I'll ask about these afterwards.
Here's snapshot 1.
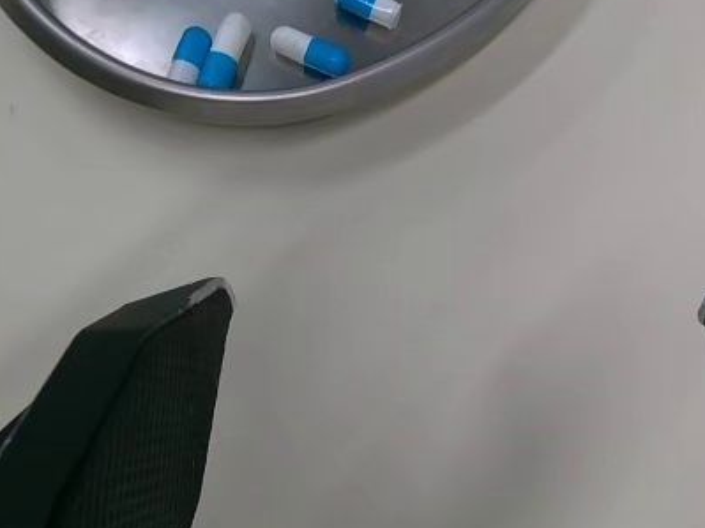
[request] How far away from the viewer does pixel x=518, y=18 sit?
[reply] It's roughly 19.2 cm from the lens.
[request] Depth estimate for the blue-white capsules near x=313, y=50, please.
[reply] 17.6 cm or so.
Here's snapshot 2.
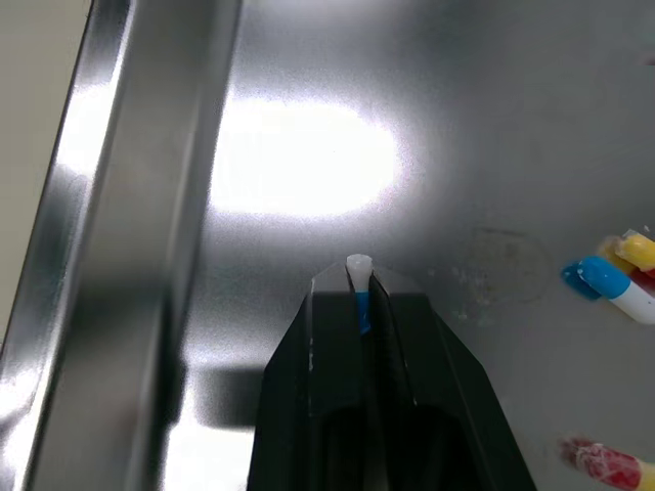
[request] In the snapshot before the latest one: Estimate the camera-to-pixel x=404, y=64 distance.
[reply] I'd say 16.0 cm.
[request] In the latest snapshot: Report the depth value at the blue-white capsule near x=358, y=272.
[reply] 10.0 cm or so.
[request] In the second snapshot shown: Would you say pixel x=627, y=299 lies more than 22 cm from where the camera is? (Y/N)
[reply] N
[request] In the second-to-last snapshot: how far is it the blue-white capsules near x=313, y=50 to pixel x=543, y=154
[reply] Roughly 6.5 cm in a straight line.
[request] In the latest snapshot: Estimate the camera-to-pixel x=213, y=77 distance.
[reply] Somewhere near 11.7 cm.
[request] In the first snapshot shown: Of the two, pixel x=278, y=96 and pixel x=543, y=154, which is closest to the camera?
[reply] Pixel x=278, y=96 is in front.
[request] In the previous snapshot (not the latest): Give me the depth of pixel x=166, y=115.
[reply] Approximately 17.6 cm.
